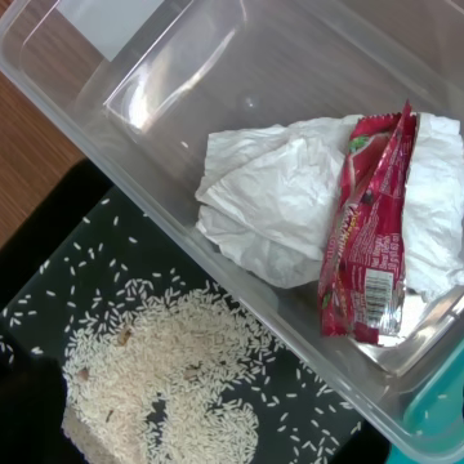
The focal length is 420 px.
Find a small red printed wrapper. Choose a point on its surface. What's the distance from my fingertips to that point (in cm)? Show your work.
Where the fingertips would meet: at (262, 381), depth ~ 9.5 cm
Small red printed wrapper: at (370, 232), depth ~ 23.9 cm
Forward = object depth - fingertip depth = 23.9 - 9.5 = 14.4 cm
Right of the fingertips ~ 6.0 cm
Down from the fingertips ~ -3.4 cm
Total distance = sqrt(forward**2 + right**2 + down**2) = sqrt(14.4**2 + 6.0**2 + (-3.4)**2) = 16.0 cm
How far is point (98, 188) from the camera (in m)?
0.305
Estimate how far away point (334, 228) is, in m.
0.234
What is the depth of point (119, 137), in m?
0.306
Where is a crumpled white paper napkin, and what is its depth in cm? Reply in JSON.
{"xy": [266, 193], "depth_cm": 23.8}
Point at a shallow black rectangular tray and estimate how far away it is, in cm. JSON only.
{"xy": [7, 284], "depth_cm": 30.2}
